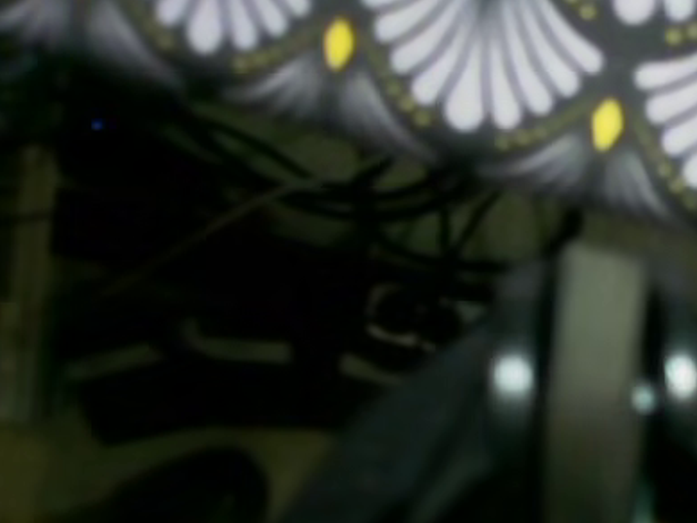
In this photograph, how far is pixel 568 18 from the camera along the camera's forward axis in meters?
0.13

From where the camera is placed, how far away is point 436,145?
5.55 inches

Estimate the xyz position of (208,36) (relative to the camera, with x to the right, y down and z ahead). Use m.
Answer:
(-0.018, -0.031, 0.151)

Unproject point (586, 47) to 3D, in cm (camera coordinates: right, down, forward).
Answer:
(3.2, -2.9, 13.2)

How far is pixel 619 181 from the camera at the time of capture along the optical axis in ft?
0.43

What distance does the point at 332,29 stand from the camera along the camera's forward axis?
144 mm

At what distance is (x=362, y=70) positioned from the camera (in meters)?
0.14

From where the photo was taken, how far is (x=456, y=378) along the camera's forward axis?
0.10 meters

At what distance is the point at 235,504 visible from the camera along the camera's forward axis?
3.505 feet

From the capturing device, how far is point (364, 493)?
0.270 feet

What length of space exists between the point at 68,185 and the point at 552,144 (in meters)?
0.92

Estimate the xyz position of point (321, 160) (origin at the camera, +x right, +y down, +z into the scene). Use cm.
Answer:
(-1.9, -9.1, 94.3)

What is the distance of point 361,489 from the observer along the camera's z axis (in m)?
0.08
